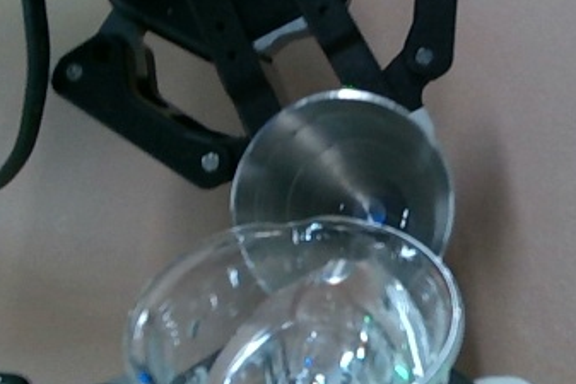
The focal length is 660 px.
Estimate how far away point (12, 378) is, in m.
0.106
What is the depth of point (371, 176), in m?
0.168
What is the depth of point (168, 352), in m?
0.121
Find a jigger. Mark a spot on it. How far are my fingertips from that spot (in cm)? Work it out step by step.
Where the fingertips would meet: pixel (334, 341), depth ≈ 16.4 cm
Jigger: pixel (340, 174), depth ≈ 16.7 cm
Forward = object depth − fingertip depth = 16.7 − 16.4 = 0.3 cm
Right of the fingertips ≈ 0.1 cm
Down from the fingertips ≈ -4.1 cm
Straight-line distance = √(forward² + right² + down²) = √(0.3² + 0.1² + (-4.1)²) = 4.1 cm
